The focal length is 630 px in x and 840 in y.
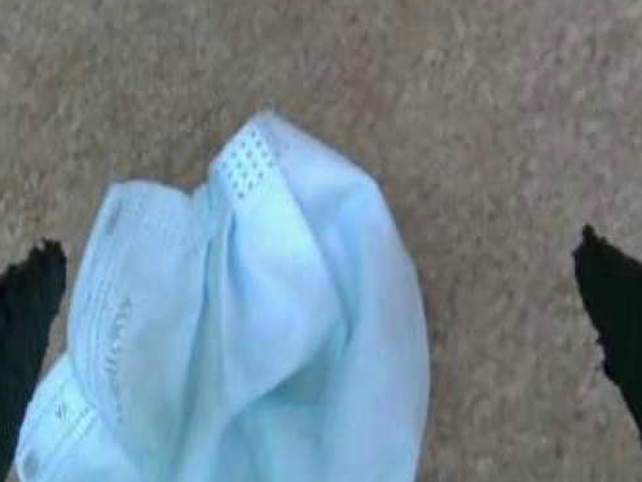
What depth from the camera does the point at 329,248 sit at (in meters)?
0.134

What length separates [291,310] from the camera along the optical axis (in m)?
0.130

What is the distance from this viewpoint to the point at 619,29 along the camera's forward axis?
0.474 ft

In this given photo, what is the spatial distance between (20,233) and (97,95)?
0.038 metres

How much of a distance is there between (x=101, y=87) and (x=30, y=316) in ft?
0.249

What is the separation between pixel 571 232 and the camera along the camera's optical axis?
5.78 inches

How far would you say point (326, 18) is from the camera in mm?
157

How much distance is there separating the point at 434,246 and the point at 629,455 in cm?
5.5

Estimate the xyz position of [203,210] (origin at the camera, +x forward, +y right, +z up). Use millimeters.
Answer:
(141, -27, 5)

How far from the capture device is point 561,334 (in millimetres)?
148

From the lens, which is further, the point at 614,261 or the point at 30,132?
the point at 30,132

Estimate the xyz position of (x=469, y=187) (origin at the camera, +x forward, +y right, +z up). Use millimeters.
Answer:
(151, 34, 9)

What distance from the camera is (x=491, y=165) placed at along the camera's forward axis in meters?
0.150

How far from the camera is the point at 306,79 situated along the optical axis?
0.158 meters

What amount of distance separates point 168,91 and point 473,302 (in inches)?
3.44

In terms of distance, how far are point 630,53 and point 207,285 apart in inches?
3.94

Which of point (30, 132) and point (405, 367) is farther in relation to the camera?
point (30, 132)

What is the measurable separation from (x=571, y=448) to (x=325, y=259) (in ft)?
0.219

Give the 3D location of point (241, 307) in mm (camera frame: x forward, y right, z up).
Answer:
(131, -17, -11)

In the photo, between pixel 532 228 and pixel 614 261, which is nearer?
pixel 614 261

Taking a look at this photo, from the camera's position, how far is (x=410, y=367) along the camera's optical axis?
13.5 centimetres
